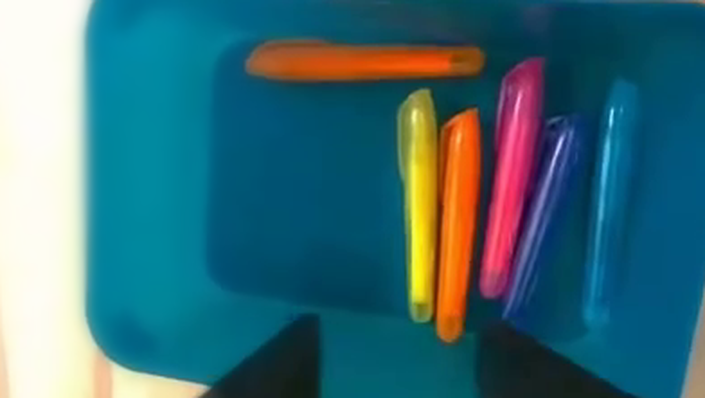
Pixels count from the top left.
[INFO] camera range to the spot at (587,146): 21 centimetres
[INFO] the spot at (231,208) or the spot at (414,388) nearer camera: The spot at (414,388)
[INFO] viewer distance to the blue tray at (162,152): 21 centimetres
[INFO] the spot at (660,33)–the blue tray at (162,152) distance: 16 centimetres
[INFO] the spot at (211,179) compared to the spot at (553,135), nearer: The spot at (553,135)
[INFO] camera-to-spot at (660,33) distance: 16 centimetres
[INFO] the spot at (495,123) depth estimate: 21 centimetres
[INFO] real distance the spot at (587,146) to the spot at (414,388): 10 centimetres
